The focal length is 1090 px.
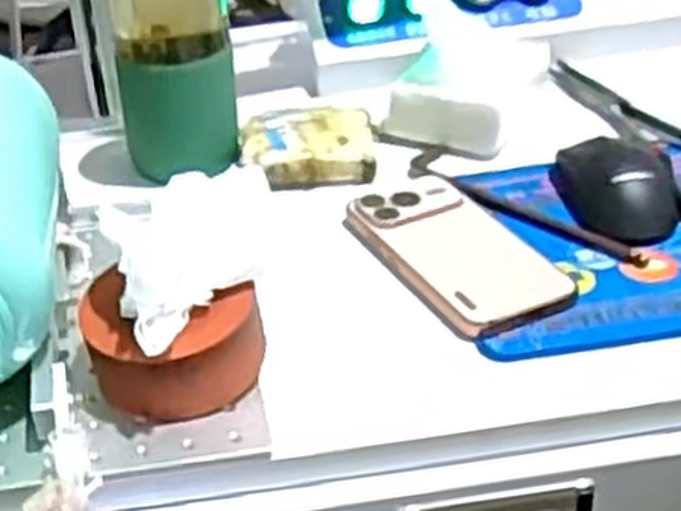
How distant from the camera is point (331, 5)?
2.972 ft

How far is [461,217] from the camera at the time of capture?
0.716 meters

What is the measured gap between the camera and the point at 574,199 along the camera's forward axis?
29.05 inches

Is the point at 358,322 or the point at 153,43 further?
the point at 153,43

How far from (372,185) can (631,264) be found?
0.585 ft

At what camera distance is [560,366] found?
24.28 inches

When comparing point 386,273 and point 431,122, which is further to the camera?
point 431,122

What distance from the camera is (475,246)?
2.256 feet

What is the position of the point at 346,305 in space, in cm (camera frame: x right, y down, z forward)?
(0.3, 3.0, 65.9)

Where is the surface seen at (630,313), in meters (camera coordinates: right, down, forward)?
(0.164, 0.033, 0.647)

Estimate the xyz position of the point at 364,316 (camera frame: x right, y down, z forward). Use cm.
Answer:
(1.4, 3.6, 65.2)

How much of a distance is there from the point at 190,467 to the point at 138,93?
31.4cm

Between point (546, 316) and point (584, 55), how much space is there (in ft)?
1.067

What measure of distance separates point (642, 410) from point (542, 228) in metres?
0.158

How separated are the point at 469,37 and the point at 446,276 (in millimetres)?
296

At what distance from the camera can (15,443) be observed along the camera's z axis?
1.841ft

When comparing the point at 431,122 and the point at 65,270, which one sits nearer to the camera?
the point at 65,270

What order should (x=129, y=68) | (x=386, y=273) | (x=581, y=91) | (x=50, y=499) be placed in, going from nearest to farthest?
(x=50, y=499) < (x=386, y=273) < (x=129, y=68) < (x=581, y=91)

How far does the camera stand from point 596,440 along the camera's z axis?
607 mm

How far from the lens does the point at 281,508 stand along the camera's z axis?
57.9 cm

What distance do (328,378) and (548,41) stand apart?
1.312 ft

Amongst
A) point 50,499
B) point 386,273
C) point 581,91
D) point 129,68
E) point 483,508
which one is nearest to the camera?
point 50,499

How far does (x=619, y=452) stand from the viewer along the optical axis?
0.617 metres
